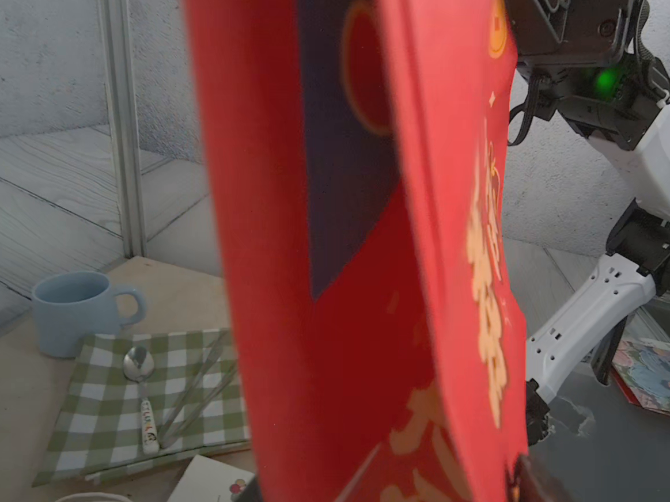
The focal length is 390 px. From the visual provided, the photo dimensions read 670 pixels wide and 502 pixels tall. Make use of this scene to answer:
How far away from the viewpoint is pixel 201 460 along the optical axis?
1.566ft

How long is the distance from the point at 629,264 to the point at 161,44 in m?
0.811

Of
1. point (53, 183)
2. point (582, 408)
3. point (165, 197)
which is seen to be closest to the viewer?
point (582, 408)

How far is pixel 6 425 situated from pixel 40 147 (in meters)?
0.392

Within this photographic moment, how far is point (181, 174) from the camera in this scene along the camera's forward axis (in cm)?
82.3

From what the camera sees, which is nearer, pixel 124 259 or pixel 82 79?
pixel 82 79

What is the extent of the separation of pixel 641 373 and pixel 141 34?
111.7 cm

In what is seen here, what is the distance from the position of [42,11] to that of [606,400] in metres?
1.103

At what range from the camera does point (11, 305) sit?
0.680m

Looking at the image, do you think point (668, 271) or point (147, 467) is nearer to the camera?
point (668, 271)

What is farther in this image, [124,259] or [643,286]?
[124,259]

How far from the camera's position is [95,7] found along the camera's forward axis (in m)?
0.706

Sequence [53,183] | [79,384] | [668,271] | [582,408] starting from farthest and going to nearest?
[53,183]
[582,408]
[79,384]
[668,271]

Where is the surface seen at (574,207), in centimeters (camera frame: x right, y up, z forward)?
(46.0, 7.7, 67.7)

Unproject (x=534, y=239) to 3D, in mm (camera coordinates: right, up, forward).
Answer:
(402, 21, 719)

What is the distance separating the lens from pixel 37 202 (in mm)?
698

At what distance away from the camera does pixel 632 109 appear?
28.8 cm

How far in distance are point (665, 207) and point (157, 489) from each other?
63.8 centimetres

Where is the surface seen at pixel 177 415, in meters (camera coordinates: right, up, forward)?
(-0.196, -0.199, 0.537)

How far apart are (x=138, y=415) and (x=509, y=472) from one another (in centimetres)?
54.8

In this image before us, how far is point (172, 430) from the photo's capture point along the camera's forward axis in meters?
0.516

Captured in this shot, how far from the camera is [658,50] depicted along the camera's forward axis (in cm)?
53.3

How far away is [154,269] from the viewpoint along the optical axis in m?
0.842
